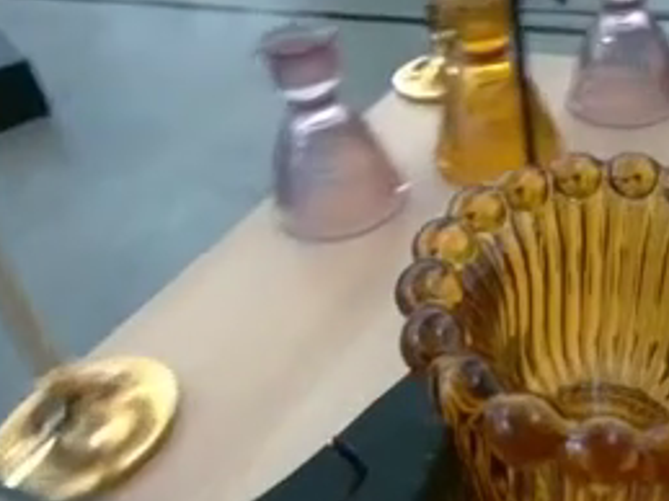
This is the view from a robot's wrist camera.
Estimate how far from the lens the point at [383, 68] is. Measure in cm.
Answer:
Approximately 295.1 cm.
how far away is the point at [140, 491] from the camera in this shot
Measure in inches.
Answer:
Approximately 12.6 in.
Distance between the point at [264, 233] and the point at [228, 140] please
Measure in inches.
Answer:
Approximately 93.9 in.
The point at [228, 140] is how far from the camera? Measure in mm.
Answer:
Approximately 2777 mm.
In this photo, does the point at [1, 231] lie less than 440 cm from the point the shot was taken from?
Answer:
Yes.
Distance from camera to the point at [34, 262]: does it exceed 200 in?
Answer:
No.
